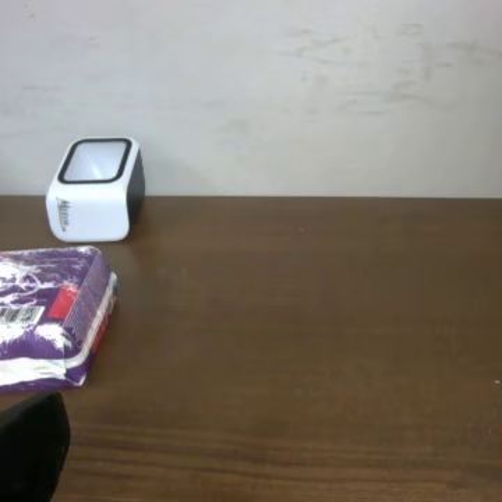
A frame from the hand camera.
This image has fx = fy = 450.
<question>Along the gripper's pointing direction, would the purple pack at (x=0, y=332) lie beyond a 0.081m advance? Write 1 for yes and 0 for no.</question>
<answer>1</answer>
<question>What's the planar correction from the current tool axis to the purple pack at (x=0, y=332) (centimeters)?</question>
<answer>left: 19.1cm, then down: 10.3cm</answer>
